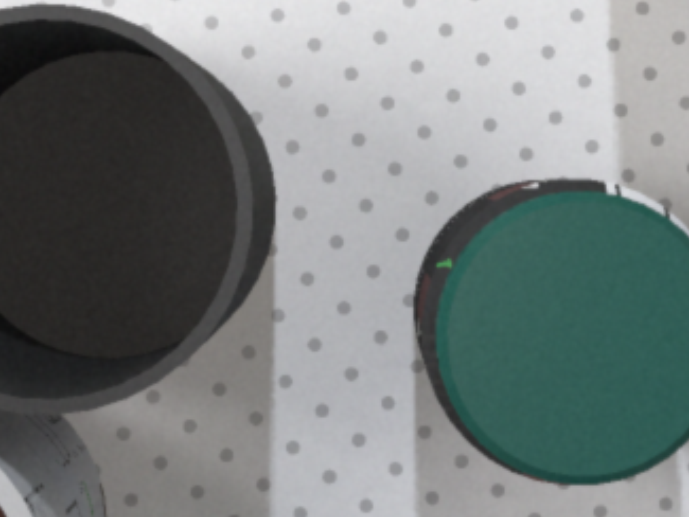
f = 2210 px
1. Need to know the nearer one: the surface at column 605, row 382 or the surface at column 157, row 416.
surface at column 605, row 382
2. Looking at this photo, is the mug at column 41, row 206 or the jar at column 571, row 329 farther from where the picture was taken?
mug
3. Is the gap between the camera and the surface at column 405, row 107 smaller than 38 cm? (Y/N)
N
